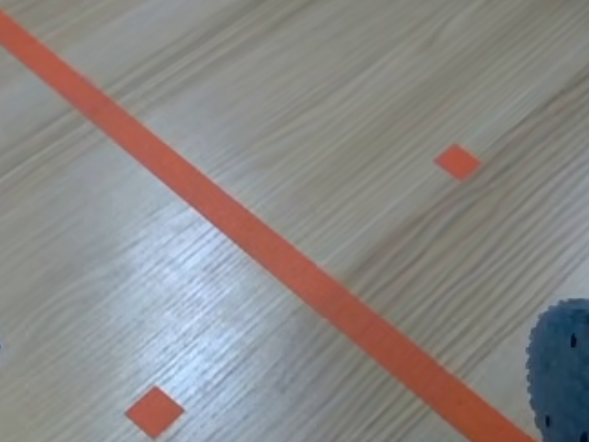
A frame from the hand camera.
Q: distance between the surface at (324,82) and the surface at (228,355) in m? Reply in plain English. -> roughly 0.195 m
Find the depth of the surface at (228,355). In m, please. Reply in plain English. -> It's 0.334 m away.
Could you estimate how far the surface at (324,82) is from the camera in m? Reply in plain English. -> About 0.454 m.
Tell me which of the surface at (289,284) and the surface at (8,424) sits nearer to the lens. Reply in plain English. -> The surface at (8,424) is the nearer one.
